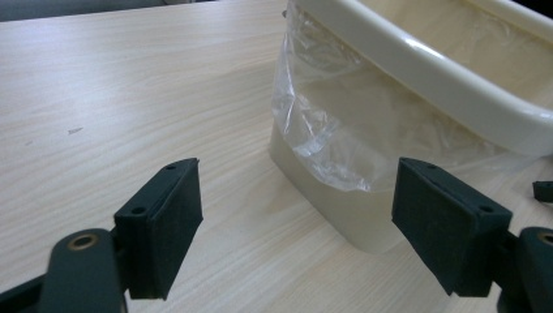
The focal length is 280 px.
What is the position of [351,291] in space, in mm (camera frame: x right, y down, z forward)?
(52, 94, 198)

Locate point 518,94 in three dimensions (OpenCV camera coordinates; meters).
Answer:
(0.186, -0.048, 0.216)

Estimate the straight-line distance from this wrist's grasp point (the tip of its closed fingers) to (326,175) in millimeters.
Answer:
52

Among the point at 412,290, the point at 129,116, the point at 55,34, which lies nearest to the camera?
the point at 412,290

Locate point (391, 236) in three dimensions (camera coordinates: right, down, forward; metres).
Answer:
(0.081, 0.056, 0.197)

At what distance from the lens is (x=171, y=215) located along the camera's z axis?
0.076 meters

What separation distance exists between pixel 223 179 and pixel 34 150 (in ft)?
0.487

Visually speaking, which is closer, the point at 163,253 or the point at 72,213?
the point at 163,253

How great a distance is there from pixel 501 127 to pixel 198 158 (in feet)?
0.681

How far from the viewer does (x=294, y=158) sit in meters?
0.231

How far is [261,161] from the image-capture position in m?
0.258

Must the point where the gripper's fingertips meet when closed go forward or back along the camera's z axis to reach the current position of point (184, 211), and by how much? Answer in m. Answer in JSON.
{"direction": "back", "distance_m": 0.027}

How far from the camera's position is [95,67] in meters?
0.298

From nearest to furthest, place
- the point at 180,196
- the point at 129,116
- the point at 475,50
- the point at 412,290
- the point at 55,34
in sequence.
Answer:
the point at 180,196, the point at 412,290, the point at 475,50, the point at 129,116, the point at 55,34

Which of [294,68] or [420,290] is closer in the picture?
[294,68]

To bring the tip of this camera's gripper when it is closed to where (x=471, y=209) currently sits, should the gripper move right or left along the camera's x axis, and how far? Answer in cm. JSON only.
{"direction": "right", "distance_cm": 3.8}

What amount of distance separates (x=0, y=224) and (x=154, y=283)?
0.186 metres

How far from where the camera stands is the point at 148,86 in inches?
11.51

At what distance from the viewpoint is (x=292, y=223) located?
8.78 inches

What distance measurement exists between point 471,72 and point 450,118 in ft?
0.064

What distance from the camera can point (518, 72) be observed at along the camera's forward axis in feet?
0.697

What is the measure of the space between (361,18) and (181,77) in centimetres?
23.4

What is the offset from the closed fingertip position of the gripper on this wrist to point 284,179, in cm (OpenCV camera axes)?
(-0.2, 1.2, 13.6)

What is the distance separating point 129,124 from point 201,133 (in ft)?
0.210

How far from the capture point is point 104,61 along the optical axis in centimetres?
30.5

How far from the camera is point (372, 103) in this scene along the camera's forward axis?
14.7cm

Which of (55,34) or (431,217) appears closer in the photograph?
(431,217)
